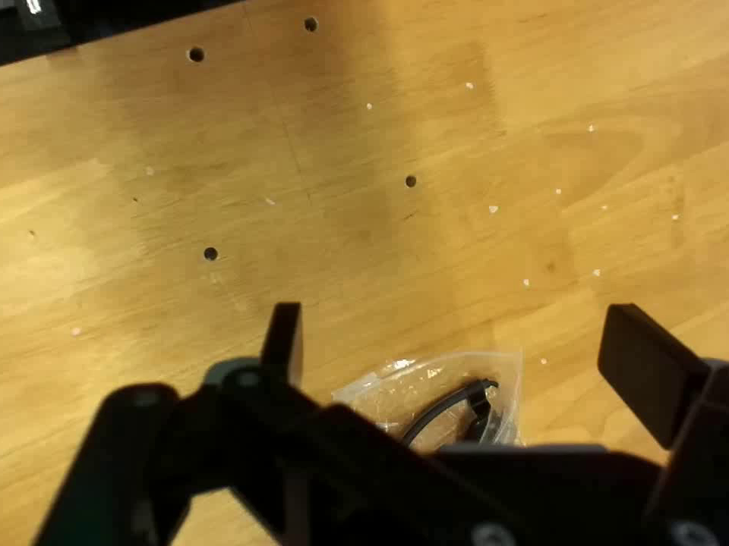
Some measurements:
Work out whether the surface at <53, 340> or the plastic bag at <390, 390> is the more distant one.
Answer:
The plastic bag at <390, 390> lies farther out.
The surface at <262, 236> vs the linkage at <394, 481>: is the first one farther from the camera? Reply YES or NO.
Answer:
YES
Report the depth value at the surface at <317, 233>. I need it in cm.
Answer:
The camera is 41.4 cm from the surface at <317, 233>.
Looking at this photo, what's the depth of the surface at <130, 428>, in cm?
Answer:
Somewhere near 9.6 cm.
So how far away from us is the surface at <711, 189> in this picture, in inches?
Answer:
It's 20.3 in away.
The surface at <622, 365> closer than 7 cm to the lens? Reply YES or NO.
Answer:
NO
